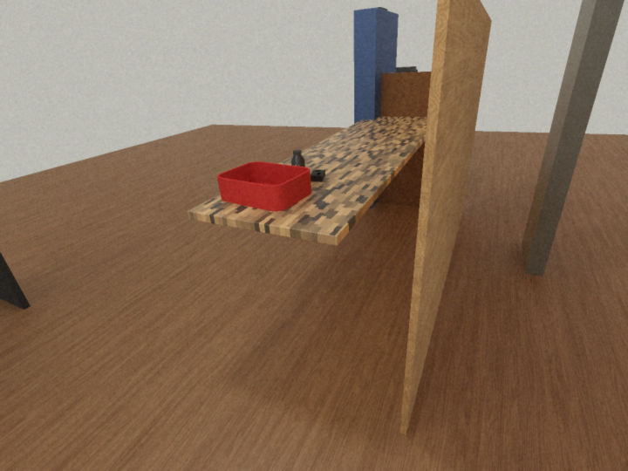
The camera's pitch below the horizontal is 27 deg.
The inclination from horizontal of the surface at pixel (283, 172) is 90 deg.
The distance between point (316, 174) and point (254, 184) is 0.305 m.
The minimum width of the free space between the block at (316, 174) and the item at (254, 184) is 0.074 m.
